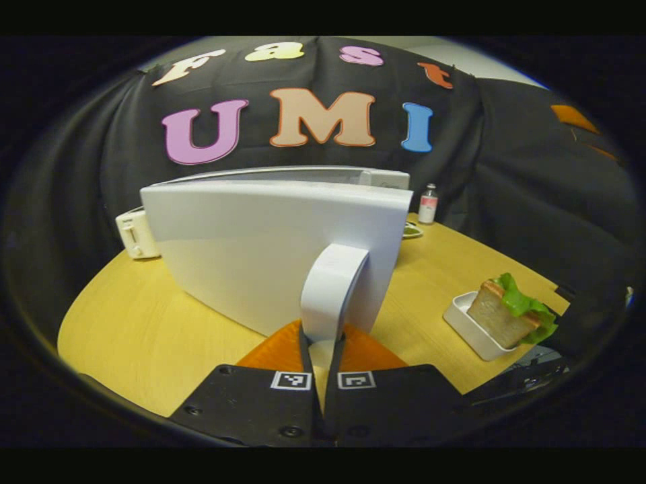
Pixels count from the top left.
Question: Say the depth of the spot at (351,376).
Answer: About 7.2 cm.

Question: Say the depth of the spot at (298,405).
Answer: About 5.4 cm.

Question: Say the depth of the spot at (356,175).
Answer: About 32.3 cm.

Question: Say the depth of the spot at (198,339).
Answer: About 23.4 cm.

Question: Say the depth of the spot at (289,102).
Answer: About 52.7 cm.

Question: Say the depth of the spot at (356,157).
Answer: About 66.9 cm.

